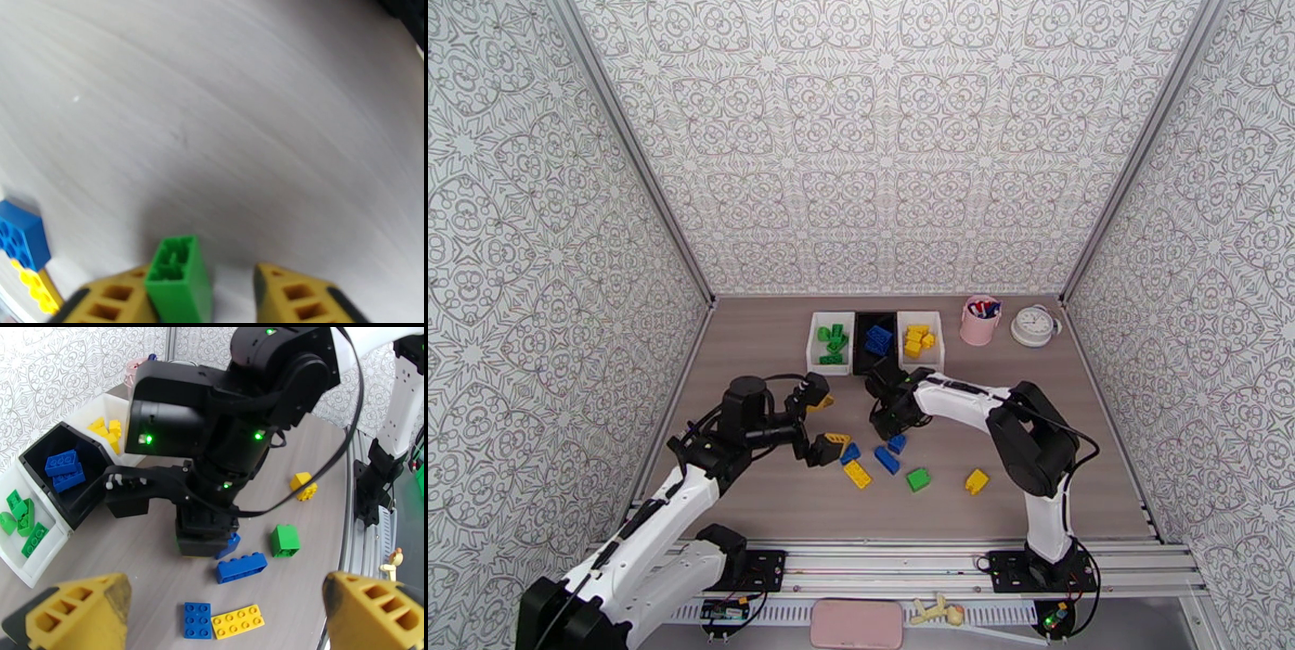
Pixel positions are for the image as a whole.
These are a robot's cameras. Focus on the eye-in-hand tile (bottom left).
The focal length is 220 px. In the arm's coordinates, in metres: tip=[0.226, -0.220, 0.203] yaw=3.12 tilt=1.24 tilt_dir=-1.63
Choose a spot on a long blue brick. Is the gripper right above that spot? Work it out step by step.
Long blue brick: at (240, 567)
Where the gripper would land: (203, 626)
Offset right in the image ≈ 0.043 m
Offset up in the image ≈ 0.076 m
Image right, in the arm's axes = (cos(yaw), sin(yaw)) = (cos(3.12), sin(3.12)) = (-1.000, 0.022)
Image up, in the arm's axes = (-sin(yaw), cos(yaw)) = (-0.022, -1.000)
Move = offset right * image right + offset up * image up = 0.043 * (-1.000, 0.022) + 0.076 * (-0.022, -1.000) = (-0.045, -0.075) m
New position = tip + move = (0.226, -0.220) + (-0.045, -0.075) = (0.181, -0.295) m
Length of the move = sqrt((-0.045)^2 + (-0.075)^2) = 0.087 m
Lined up (within 0.02 m)? 0.087 >= 0.02, so no
